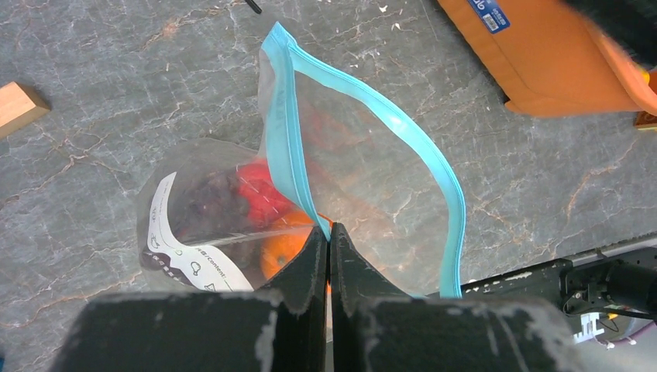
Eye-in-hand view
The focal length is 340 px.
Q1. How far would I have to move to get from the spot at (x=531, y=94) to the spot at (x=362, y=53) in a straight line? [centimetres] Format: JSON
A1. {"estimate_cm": 19.9}

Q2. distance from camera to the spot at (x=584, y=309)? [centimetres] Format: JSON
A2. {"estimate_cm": 49.1}

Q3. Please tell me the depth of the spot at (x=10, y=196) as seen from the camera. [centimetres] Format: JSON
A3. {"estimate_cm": 29.4}

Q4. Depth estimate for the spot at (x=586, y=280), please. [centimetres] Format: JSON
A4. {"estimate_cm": 48.9}

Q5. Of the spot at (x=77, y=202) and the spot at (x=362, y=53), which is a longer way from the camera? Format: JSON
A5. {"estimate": "spot at (x=362, y=53)"}

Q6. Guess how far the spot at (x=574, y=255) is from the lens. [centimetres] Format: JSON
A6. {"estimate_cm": 49.7}

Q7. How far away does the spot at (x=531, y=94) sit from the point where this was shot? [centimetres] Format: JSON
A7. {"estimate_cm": 38.0}

